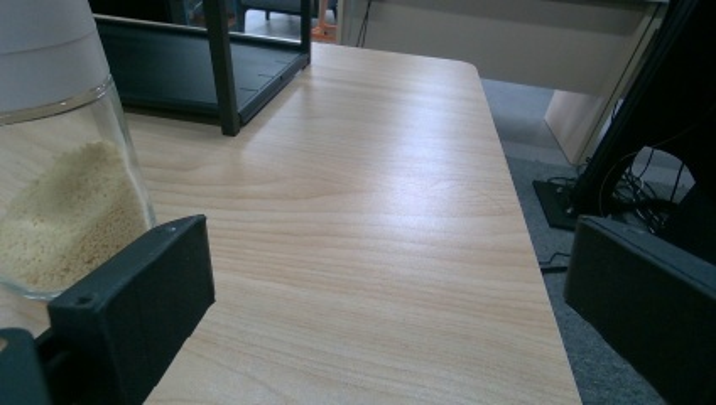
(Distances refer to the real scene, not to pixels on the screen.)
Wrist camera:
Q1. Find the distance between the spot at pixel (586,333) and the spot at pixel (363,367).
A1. 41.1in.

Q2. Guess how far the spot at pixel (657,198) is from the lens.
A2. 54.3in.

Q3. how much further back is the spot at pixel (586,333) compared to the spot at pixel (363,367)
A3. 31.9in.

